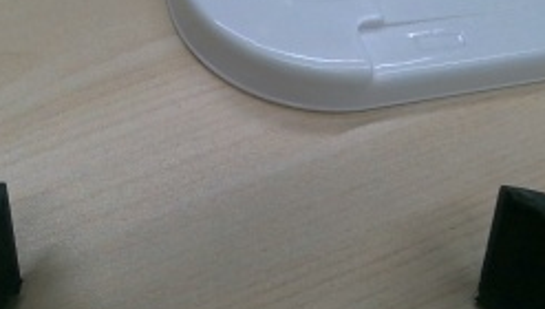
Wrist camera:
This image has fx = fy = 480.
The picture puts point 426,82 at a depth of 12.1 centimetres.
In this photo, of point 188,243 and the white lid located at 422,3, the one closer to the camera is point 188,243.
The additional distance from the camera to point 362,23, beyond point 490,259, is 3.2 centimetres.
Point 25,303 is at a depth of 9.1 centimetres.
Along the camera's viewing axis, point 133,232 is 10.1 centimetres out.
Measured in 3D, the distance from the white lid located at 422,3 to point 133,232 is 9.1 centimetres.
